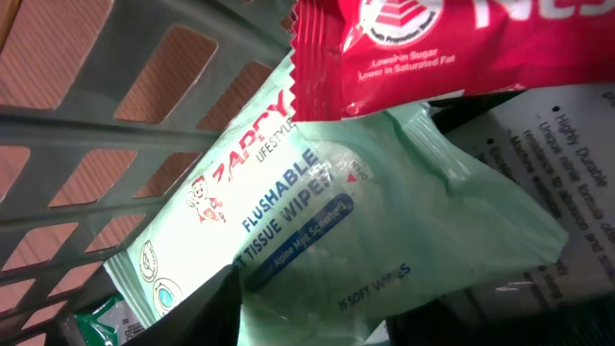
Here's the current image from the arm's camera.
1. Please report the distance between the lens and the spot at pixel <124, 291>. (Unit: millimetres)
~120 mm
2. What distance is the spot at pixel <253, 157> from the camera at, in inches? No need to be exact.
~3 in
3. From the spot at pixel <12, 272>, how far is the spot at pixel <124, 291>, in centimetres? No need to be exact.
~4 cm
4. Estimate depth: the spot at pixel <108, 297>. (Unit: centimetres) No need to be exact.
~14 cm
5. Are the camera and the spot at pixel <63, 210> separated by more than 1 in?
yep
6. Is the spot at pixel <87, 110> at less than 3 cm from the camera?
nope
